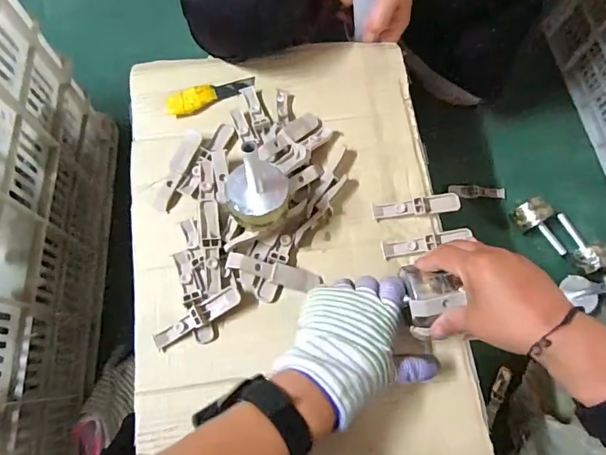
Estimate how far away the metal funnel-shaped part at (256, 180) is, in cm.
42.8
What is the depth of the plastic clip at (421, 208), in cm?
50.2
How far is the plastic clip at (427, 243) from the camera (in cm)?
48.9
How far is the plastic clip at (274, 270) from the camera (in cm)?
46.7
